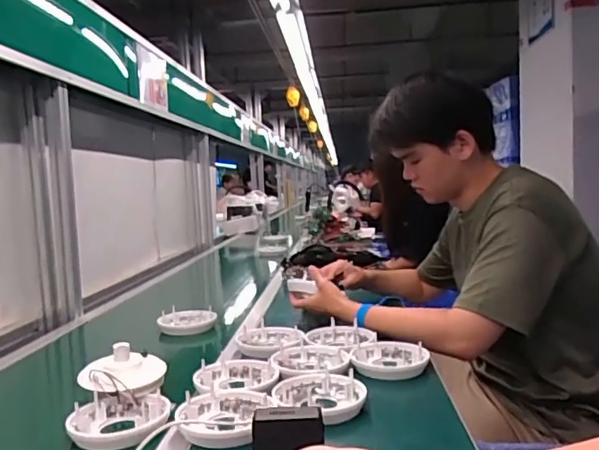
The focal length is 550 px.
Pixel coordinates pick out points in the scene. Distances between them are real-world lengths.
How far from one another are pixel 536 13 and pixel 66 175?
7.265 feet

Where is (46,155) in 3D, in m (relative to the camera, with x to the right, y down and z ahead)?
(-0.647, -0.179, 1.394)

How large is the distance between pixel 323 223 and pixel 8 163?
1.70 m

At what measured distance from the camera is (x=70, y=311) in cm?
142.5

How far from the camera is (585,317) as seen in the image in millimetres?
1002

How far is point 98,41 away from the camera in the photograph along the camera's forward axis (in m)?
2.33

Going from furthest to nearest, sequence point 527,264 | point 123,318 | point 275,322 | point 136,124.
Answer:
point 136,124 → point 123,318 → point 275,322 → point 527,264

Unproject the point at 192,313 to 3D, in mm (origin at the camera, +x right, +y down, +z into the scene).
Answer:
(-245, 205, 1258)

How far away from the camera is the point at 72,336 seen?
130.7 cm

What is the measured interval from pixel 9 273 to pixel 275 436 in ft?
2.98

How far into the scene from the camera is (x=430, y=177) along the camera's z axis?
111.7 centimetres

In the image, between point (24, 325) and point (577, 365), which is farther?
point (24, 325)

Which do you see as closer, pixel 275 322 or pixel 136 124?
pixel 275 322

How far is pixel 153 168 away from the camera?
85.46 inches

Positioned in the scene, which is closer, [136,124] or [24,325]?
[24,325]

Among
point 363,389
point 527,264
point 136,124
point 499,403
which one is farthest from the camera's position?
point 136,124

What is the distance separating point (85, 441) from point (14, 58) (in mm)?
854

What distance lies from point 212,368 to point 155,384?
12.0cm

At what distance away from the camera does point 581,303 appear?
1.00 m

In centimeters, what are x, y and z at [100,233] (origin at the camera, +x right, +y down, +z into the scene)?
(-69.0, 3.1, 189.6)

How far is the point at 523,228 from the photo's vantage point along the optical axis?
967 millimetres

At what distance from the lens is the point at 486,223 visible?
1.00m

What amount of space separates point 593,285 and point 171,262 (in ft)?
5.78
